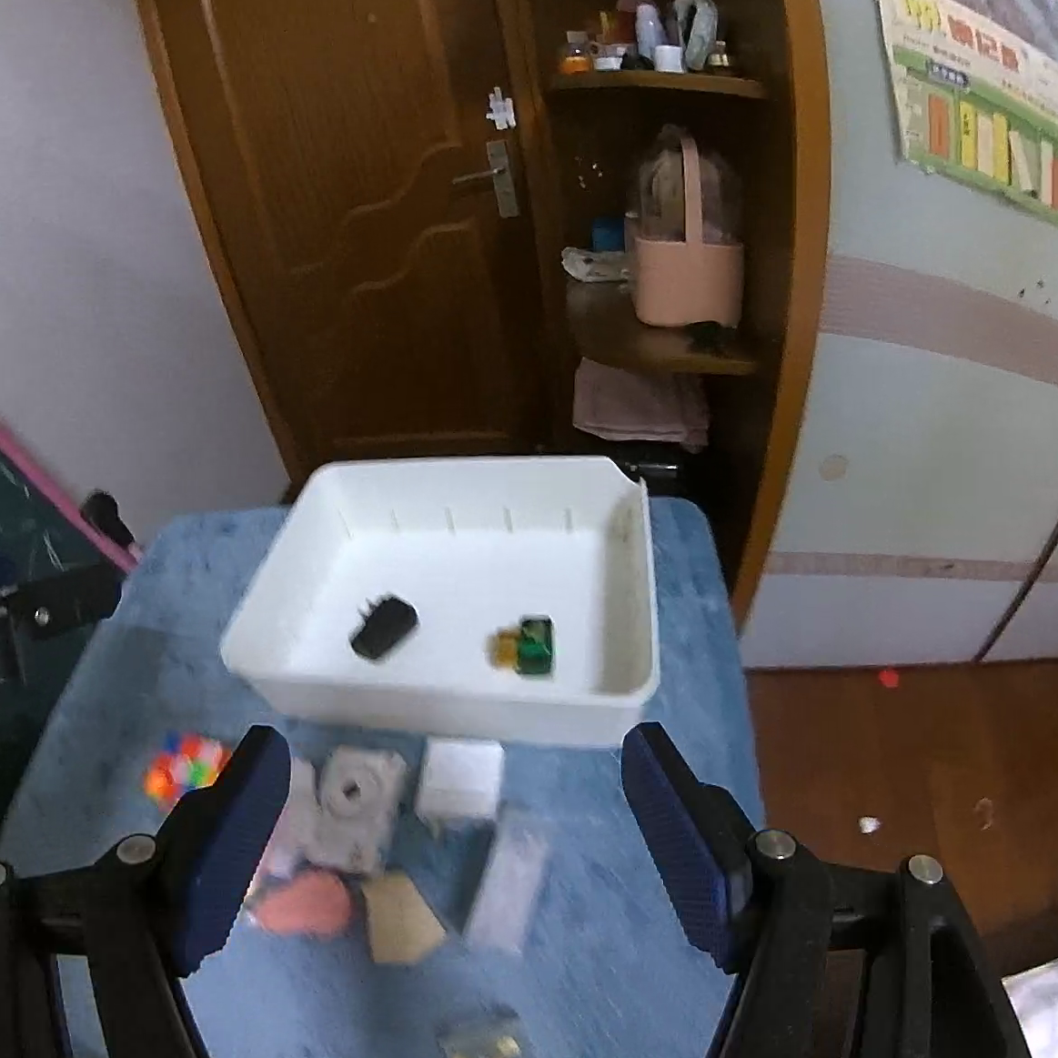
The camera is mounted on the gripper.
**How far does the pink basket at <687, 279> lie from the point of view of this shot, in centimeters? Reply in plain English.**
The camera is separated from the pink basket at <687, 279> by 68.2 centimeters.

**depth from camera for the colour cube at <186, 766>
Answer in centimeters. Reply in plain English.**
The colour cube at <186, 766> has a depth from the camera of 35.6 centimeters.

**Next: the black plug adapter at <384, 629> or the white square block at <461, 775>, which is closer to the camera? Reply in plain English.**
Of the white square block at <461, 775> and the black plug adapter at <384, 629>, the one nearer the lens is the white square block.

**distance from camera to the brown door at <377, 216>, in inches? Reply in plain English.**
Relative to the camera, the brown door at <377, 216> sits at a depth of 42.7 inches.

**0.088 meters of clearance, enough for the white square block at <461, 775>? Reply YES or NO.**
YES

